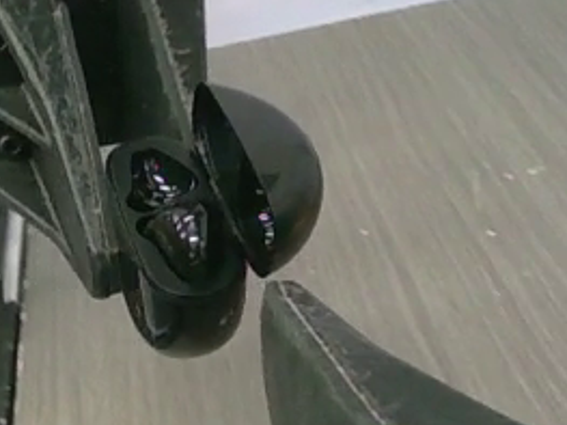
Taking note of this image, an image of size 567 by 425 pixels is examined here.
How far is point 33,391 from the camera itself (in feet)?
1.51

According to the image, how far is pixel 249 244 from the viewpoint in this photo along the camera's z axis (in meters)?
0.16

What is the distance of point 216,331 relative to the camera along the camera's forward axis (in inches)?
6.34

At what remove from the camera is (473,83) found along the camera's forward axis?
0.65 metres

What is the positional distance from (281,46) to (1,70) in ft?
1.71

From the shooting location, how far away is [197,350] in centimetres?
16.4

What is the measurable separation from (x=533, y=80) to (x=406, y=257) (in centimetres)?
20.5

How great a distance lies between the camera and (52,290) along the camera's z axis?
1.710 feet

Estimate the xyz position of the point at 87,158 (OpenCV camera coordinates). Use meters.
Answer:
(-0.043, -0.012, 0.180)

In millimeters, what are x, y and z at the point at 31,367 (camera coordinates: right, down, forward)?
(-145, 90, 473)

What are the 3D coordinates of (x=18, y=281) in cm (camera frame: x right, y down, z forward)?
(-17.0, 4.5, 52.8)

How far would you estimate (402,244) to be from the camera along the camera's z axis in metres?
0.52

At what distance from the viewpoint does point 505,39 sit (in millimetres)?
688

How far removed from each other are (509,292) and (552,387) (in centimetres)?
6.5

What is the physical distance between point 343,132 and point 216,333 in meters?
0.47

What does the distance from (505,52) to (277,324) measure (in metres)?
0.58

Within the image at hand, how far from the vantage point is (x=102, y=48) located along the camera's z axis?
0.23m
